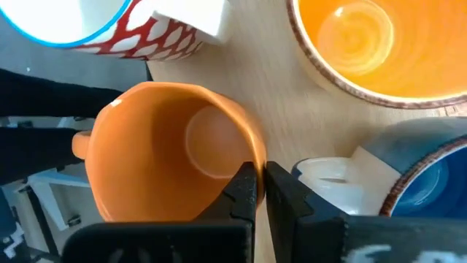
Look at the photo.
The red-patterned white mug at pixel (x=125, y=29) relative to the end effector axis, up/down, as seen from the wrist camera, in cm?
Up: 6.1 cm.
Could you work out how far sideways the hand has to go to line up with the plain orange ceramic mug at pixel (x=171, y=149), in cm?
Left: 5.4 cm.
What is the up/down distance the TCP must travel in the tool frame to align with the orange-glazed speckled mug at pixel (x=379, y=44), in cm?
Up: 5.5 cm.
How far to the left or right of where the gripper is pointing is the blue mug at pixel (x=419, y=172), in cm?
Right: 5.2 cm.
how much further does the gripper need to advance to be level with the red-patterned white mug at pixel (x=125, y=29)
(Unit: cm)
1.3 cm.
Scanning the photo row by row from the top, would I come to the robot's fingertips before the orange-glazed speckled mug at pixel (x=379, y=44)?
No.
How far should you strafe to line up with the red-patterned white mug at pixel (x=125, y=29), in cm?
Left: 5.9 cm.
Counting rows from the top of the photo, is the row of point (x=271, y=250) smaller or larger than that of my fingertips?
Larger.
